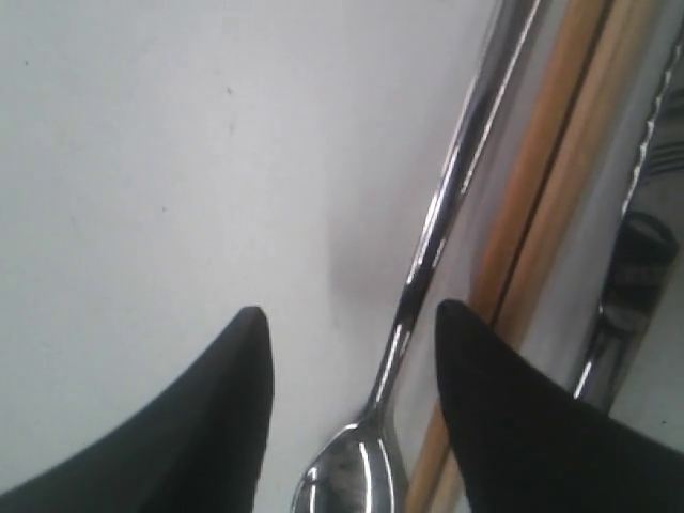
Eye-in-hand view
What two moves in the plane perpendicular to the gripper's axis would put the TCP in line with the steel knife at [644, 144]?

Right 2.5 inches, then up 2.1 inches.

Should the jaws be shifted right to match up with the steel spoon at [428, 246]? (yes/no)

Yes.

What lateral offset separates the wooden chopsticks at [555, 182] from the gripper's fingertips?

Right 1.9 inches.

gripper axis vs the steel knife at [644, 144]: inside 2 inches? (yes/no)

No.

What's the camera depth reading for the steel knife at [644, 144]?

About 4.5 inches.

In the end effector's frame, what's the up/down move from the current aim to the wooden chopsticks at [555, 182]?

Up 1.7 inches.

